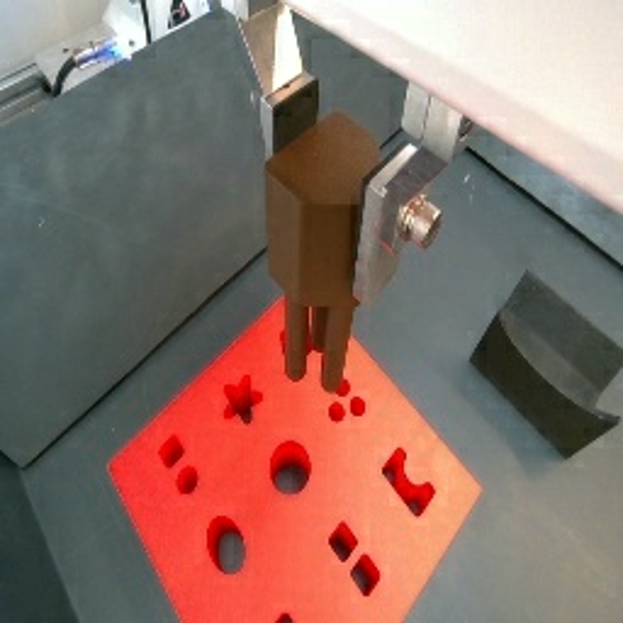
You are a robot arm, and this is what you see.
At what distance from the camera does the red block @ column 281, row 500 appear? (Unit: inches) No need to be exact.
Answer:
12 inches.
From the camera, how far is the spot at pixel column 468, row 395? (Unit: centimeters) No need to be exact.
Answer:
41 centimeters.
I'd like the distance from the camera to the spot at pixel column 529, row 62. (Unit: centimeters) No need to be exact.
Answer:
6 centimeters.
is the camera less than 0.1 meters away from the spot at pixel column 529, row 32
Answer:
Yes.
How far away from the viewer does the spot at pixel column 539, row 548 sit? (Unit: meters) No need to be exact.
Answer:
0.35 meters.
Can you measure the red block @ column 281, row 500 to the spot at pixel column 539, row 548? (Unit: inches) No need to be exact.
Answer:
10 inches.
